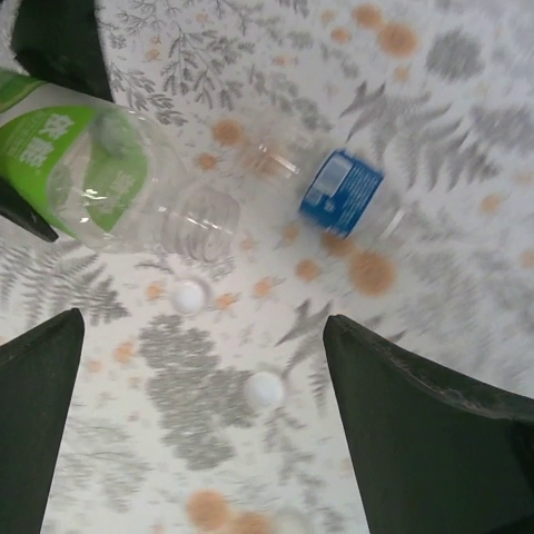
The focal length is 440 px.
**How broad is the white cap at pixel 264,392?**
approx. 0.033 m

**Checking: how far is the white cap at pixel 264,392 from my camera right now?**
approx. 0.362 m

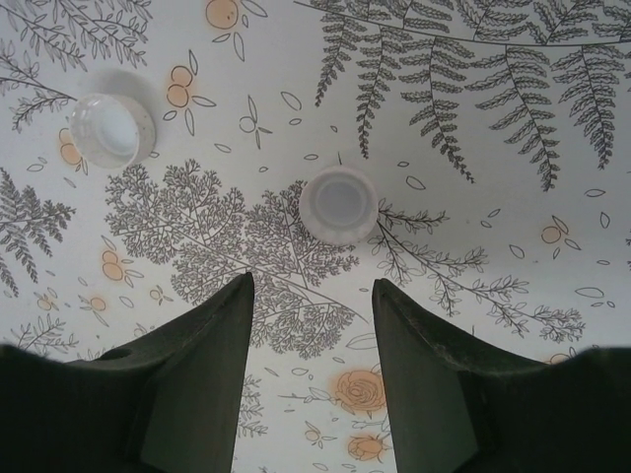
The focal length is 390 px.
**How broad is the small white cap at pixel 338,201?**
approx. 0.034 m

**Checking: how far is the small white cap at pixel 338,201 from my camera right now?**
approx. 0.164 m

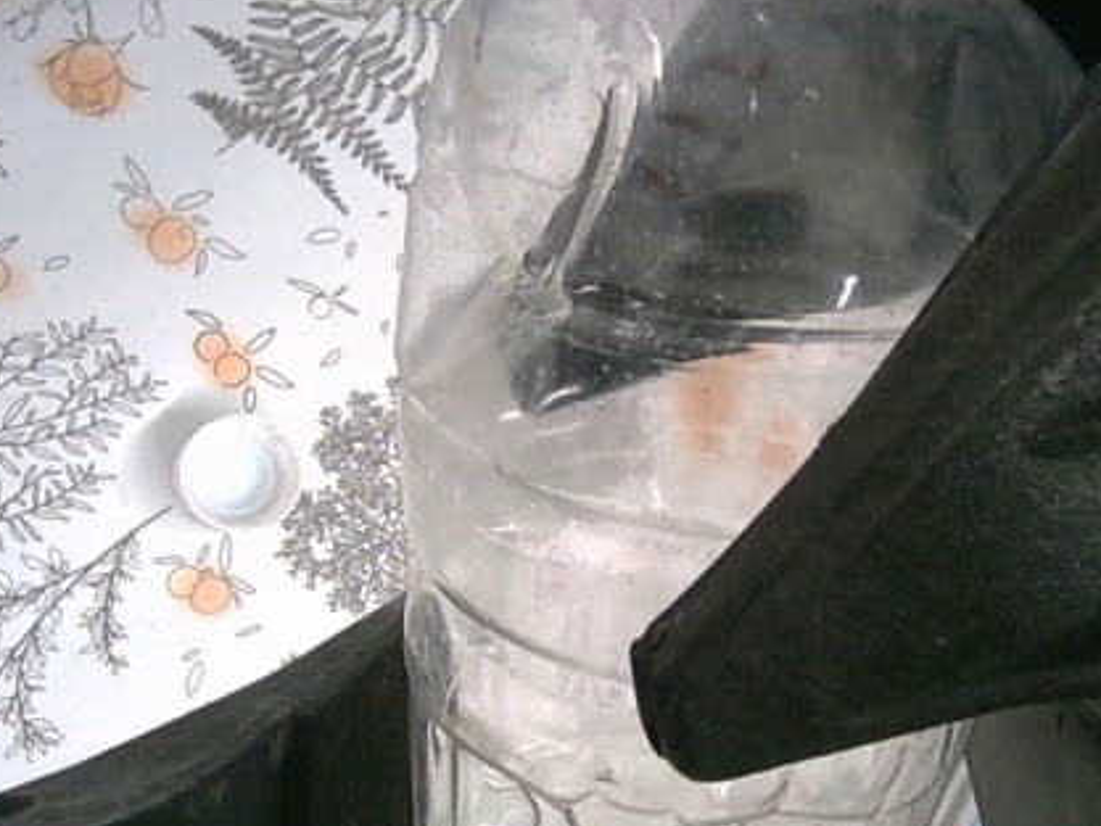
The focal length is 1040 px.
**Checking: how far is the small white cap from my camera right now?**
approx. 0.281 m

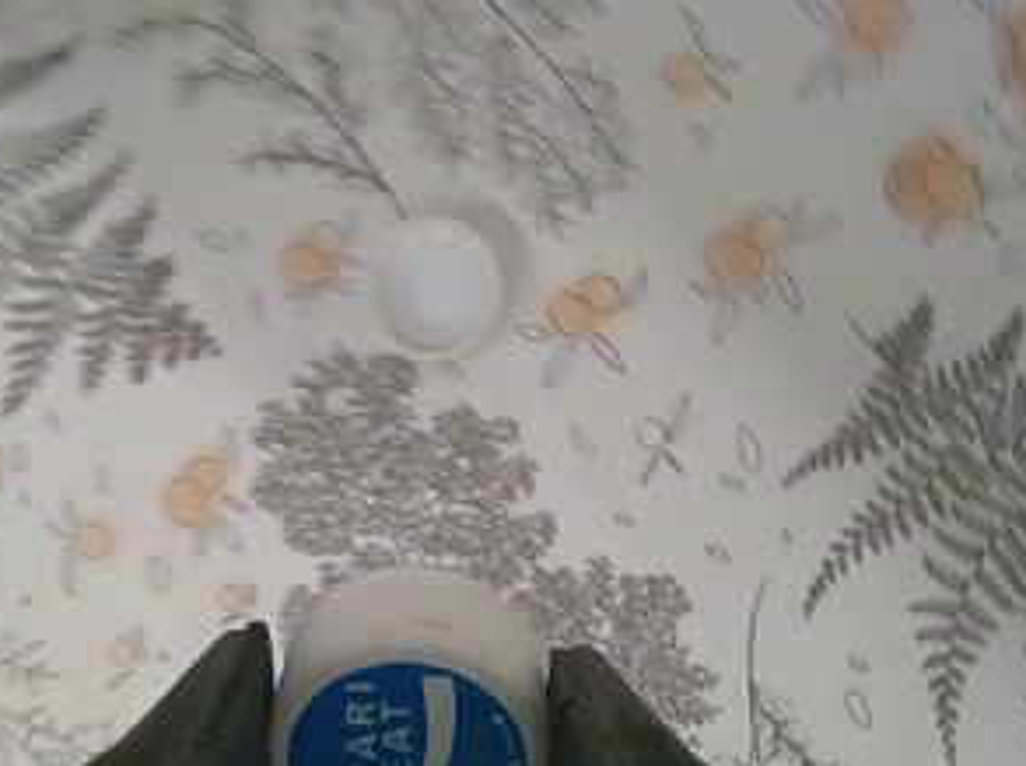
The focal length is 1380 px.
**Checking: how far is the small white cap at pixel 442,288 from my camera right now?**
approx. 0.304 m

